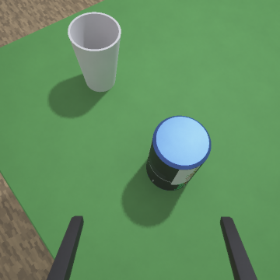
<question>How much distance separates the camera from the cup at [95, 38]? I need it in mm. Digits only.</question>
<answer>443</answer>
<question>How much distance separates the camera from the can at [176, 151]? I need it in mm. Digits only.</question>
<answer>323</answer>
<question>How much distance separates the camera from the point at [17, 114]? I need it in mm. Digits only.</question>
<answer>456</answer>
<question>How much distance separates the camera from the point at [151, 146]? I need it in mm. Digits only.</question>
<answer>339</answer>
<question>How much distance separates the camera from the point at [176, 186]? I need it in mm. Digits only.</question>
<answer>388</answer>
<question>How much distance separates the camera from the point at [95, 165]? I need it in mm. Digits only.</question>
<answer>425</answer>
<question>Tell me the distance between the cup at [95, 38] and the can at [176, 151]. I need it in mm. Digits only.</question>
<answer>247</answer>
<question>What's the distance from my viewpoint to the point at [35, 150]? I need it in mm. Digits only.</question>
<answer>430</answer>
